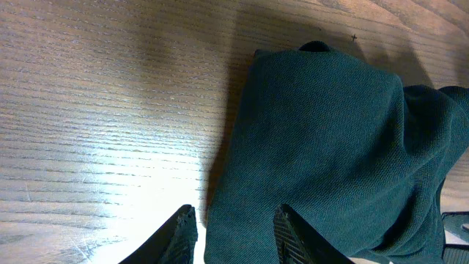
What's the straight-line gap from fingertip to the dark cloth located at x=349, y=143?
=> about 0.08 metres
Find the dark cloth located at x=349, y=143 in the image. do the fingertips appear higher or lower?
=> lower
